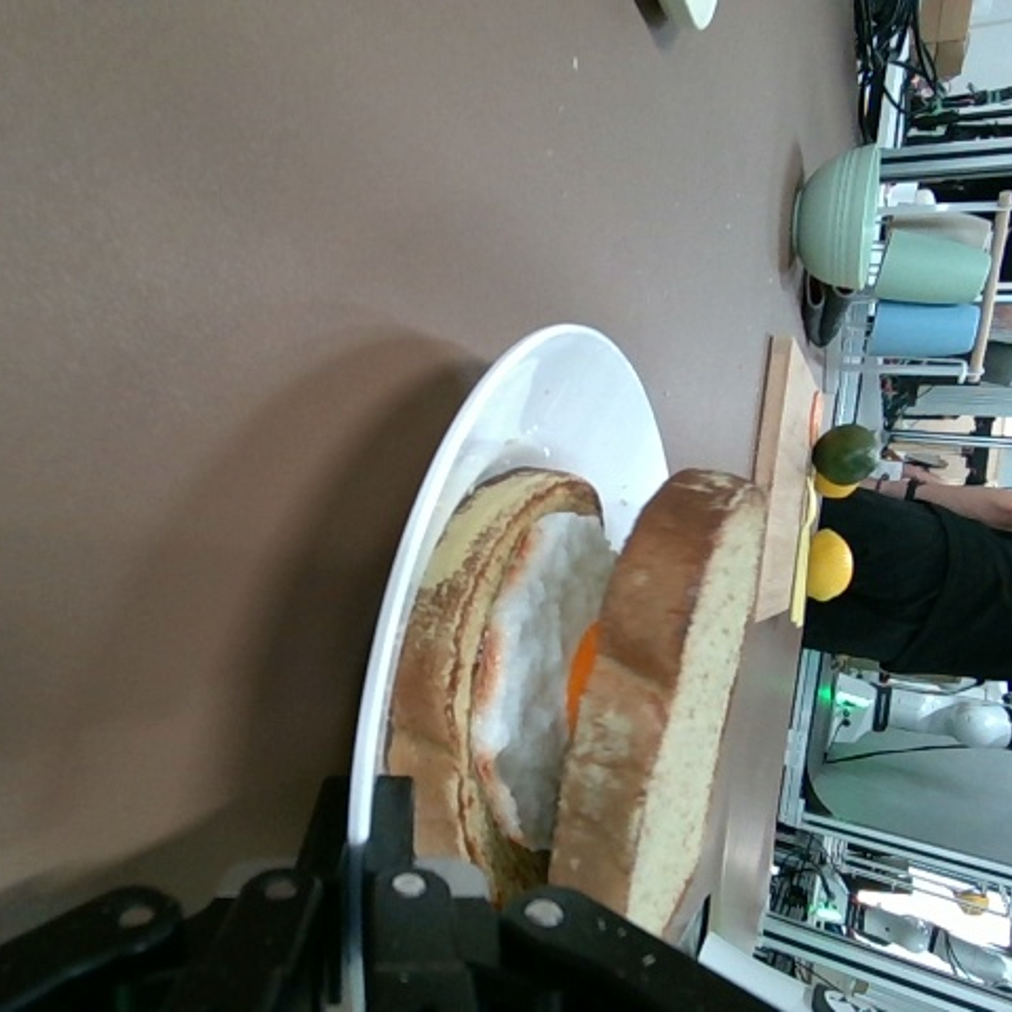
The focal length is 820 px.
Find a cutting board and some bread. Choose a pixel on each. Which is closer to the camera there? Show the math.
Cutting board: at (791, 399), depth ~ 71.2 cm
Bread: at (631, 831), depth ~ 15.9 cm
Compare the depths: 15.9 < 71.2
Closer to the camera: bread
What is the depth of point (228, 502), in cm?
14.6
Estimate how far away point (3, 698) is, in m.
0.112
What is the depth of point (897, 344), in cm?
99.7
